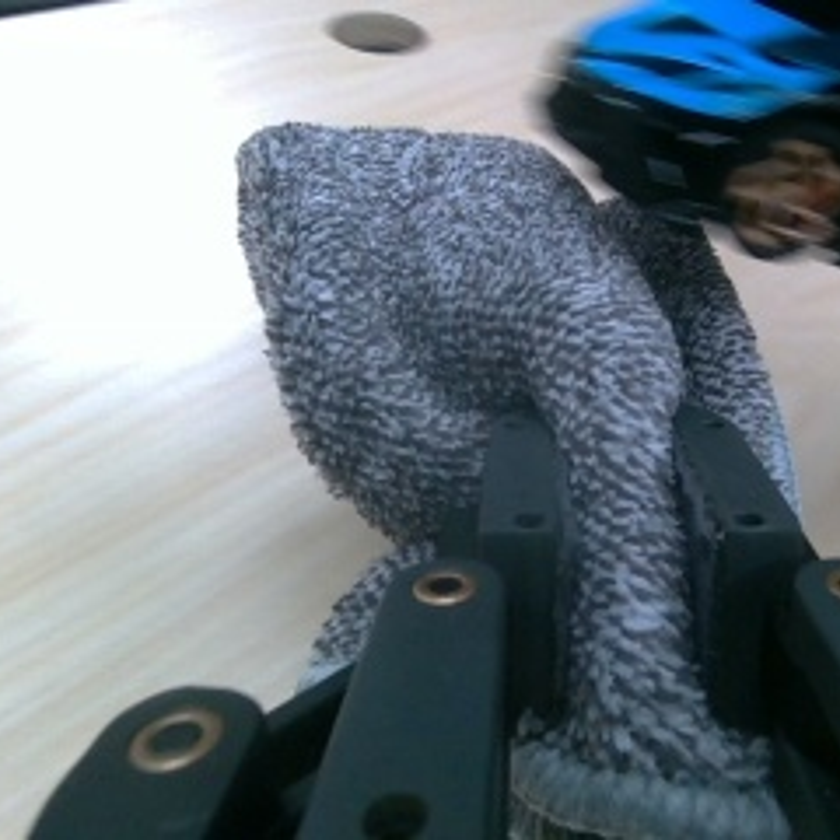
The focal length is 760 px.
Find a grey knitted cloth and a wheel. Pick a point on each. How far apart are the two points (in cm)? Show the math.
Grey knitted cloth: pixel (470, 295), depth ≈ 9.7 cm
Wheel: pixel (796, 187), depth ≈ 11.0 cm
Gap across the image ≈ 5.0 cm
Depth gap = 11.0 − 9.7 = 1.3 cm
Total distance = √(gap across the image² + depth gap²) = √(5.0² + 1.3²) = 5.2 cm
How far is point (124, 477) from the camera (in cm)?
19.5
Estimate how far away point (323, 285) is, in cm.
10.3
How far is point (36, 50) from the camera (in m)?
0.324
